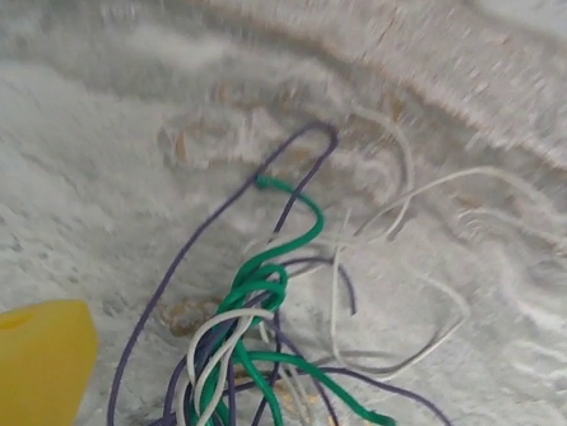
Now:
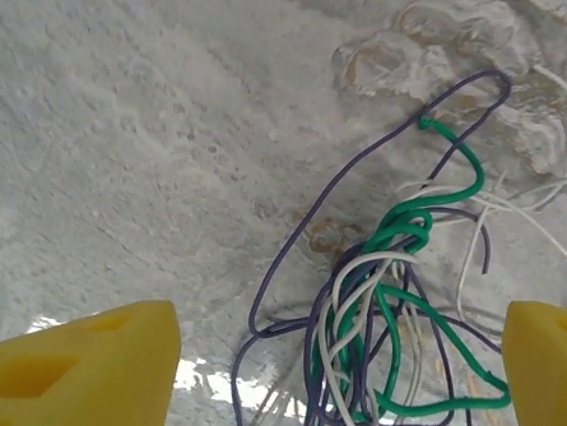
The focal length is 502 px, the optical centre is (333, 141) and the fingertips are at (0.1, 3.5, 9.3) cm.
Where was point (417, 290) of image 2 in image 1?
[290, 348]
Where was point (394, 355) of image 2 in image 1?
[276, 422]
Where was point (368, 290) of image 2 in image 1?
[227, 353]
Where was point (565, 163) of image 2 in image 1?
[403, 192]
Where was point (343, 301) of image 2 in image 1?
[201, 371]
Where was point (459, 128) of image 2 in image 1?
[297, 180]
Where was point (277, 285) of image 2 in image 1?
[141, 384]
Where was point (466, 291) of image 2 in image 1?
[342, 336]
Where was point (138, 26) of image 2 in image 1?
out of view
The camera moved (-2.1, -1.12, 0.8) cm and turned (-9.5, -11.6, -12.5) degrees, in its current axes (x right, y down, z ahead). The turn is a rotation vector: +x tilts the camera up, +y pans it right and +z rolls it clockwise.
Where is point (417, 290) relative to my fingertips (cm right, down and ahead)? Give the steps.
In image 1: (290, 348)
Lens distortion: small
Without the rotation = (290, 348) rotated by (9.5, 11.6, 12.5) degrees = (358, 253)
Parallax in x = 358 - 417 = -59 px
Pixels from centre = 358 - 333 = 25 px
Depth = (focal length × move right - pixels from centre × move ahead) / parallax = (502 × (-2.1) - 25 × 0.8) / (-59) = (-1054.2 - 20) / (-59) = -1074.2 / (-59) = 18.2 cm
Right of the camera = (x - centre x) × depth / focal length = (417 - 333) × 18.2 / 502 = 3.0 cm
Down from the camera = (y - centre y) × depth / focal length = (290 - 141) × 18.2 / 502 = 5.4 cm
Offset = (right, down, depth) - fingertips = (3.0, 5.4, 18.2) - (0.1, 3.5, 9.3) = (2.9, 1.9, 8.9) cm
Between the fingers? no
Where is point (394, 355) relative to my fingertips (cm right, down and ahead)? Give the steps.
In image 1: (276, 422)
Lens distortion: small
Without the rotation = (276, 422) rotated by (9.5, 11.6, 12.5) degrees = (332, 312)
Parallax in x = 332 - 394 = -62 px
Pixels from centre = 332 - 333 = -1 px
Depth = (focal length × move right - pixels from centre × move ahead) / parallax = (502 × (-2.1) - (-1) × 0.8) / (-62) = (-1054.2 - (-0.8)) / (-62) = -1053.4 / (-62) = 17.0 cm
Right of the camera = (x - centre x) × depth / focal length = (394 - 333) × 17.0 / 502 = 2.1 cm
Down from the camera = (y - centre y) × depth / focal length = (355 - 141) × 17.0 / 502 = 7.2 cm
Offset = (right, down, depth) - fingertips = (2.1, 7.2, 17.0) - (0.1, 3.5, 9.3) = (2.0, 3.7, 7.7) cm
Between the fingers? no
